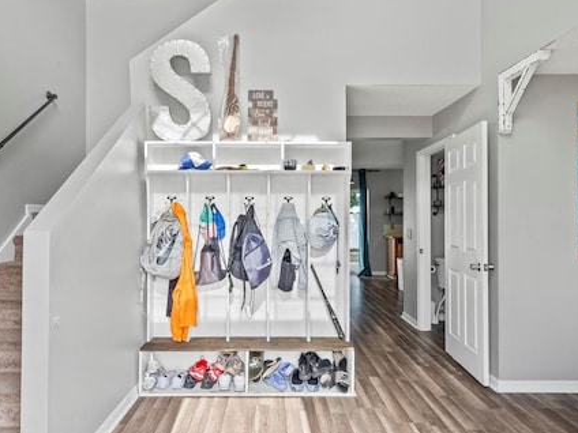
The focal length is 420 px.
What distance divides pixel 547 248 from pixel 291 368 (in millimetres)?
2159

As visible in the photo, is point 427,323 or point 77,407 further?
point 427,323

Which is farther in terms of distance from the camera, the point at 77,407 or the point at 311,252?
the point at 311,252

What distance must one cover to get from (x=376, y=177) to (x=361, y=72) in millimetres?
6980

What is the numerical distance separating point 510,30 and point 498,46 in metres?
0.16

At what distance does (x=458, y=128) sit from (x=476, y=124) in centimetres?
53

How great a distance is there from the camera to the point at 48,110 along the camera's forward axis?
3.73 metres

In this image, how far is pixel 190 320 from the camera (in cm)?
305

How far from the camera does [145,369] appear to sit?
3146 millimetres

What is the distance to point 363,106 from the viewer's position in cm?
428

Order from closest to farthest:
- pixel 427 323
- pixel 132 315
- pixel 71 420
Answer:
pixel 71 420 < pixel 132 315 < pixel 427 323

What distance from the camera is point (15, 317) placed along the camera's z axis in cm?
265

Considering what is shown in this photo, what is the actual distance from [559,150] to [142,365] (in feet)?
11.6

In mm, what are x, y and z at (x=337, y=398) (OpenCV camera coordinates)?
(349, 1321, 3099)

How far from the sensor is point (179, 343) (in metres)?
3.20

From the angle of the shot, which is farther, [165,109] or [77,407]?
[165,109]

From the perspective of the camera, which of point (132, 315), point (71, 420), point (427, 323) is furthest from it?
point (427, 323)

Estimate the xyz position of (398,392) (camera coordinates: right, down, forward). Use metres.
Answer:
(0.82, 1.33, 3.23)

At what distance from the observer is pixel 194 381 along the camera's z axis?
3.14 m

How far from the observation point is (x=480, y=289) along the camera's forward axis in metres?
3.38

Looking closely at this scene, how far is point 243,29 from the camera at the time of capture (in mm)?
3435

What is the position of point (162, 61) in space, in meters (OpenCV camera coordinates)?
(-1.00, -1.22, 3.28)

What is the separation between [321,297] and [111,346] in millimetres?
1615
